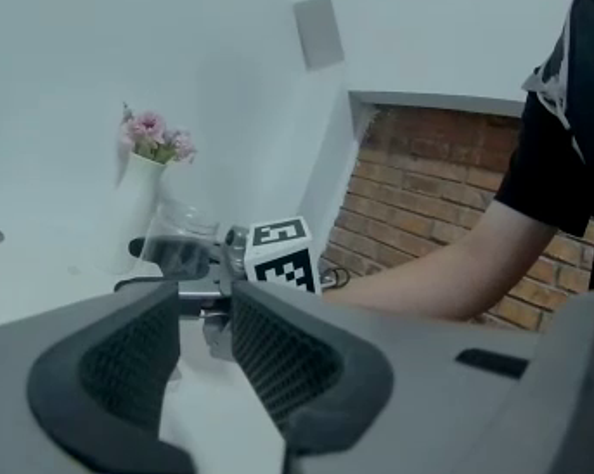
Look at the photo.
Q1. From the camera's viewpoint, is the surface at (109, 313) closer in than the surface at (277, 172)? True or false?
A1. True.

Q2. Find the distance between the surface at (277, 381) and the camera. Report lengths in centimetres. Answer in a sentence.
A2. The camera sees the surface at (277, 381) at a depth of 10.1 centimetres.

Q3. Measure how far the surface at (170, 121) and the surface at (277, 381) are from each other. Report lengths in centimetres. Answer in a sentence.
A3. The surface at (277, 381) lies at a distance from the surface at (170, 121) of about 59.4 centimetres.

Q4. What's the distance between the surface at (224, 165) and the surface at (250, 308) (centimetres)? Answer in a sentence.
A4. From the surface at (224, 165) to the surface at (250, 308) it is 64.6 centimetres.

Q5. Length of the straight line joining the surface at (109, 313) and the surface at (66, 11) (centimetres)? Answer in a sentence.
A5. The real-world distance between the surface at (109, 313) and the surface at (66, 11) is approximately 58.8 centimetres.

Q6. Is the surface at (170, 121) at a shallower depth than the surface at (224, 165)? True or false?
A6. True.

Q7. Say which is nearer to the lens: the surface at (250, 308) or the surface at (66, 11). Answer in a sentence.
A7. Between the surface at (250, 308) and the surface at (66, 11), the one that comes first in depth is the surface at (250, 308).

